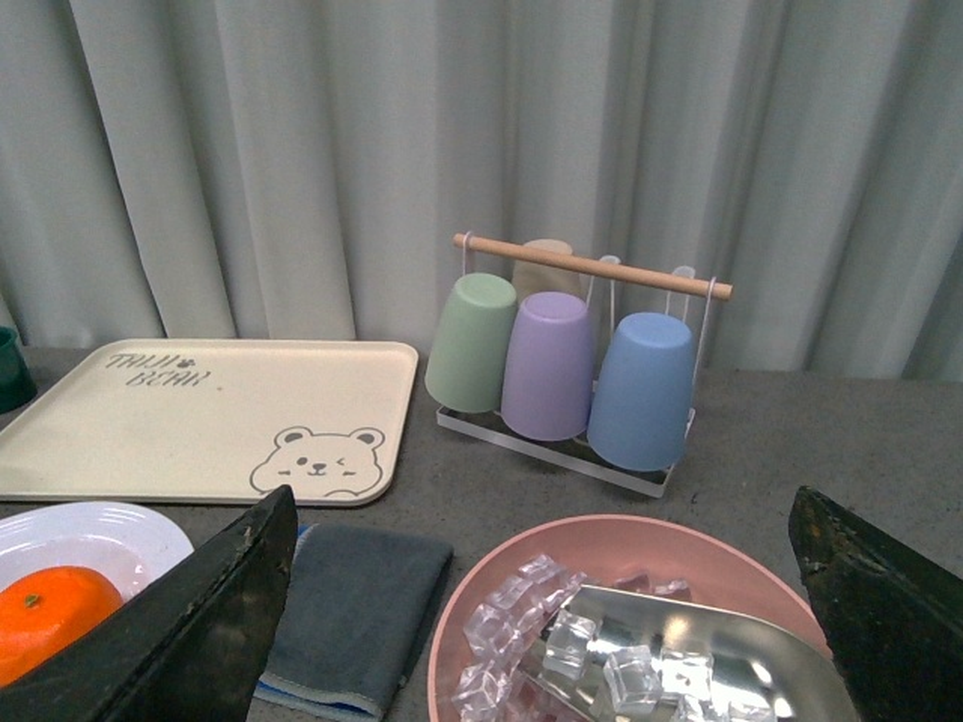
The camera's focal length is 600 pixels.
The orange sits thirty-nine centimetres from the gripper's fingertips.
